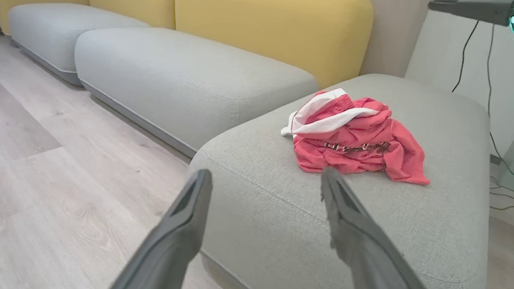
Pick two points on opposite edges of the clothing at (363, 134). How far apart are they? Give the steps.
Actual span ≈ 22.7 cm
Edges: (287, 126), (415, 140)
Span in the image = √((415 - 287)² + (140 - 126)²) = 129 px
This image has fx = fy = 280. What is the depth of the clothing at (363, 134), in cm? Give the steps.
Distance from the camera = focal length × actual span / span in the image = 280 × 22.7 / 129 = 49.3 cm
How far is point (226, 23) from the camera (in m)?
1.520
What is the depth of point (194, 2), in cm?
162.6
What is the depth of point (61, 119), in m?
1.260
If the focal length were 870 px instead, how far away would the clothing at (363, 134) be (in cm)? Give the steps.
Distance from the camera = focal length × actual span / span in the image = 870 × 22.7 / 129 = 153.1 cm
